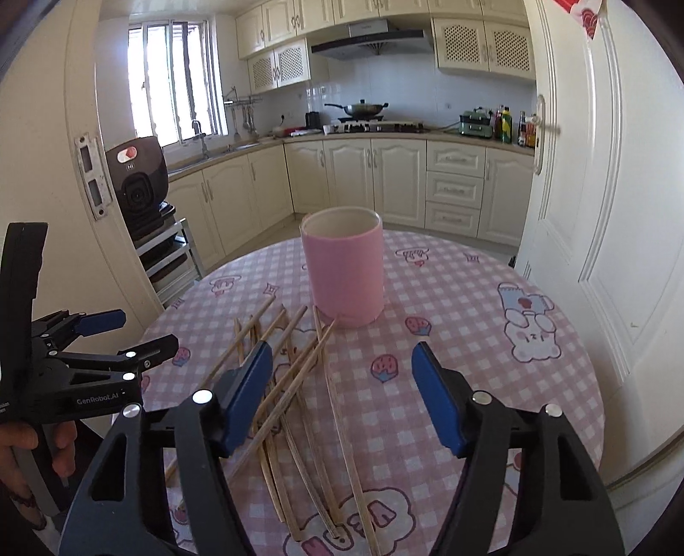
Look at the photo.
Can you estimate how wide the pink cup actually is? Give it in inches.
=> 2.9 inches.
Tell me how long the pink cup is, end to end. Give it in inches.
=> 5.1 inches.
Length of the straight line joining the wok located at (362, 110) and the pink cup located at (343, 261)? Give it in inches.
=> 80.0 inches.
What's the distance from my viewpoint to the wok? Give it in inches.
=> 70.2 inches.
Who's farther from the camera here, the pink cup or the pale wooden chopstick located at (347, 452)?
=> The pink cup.
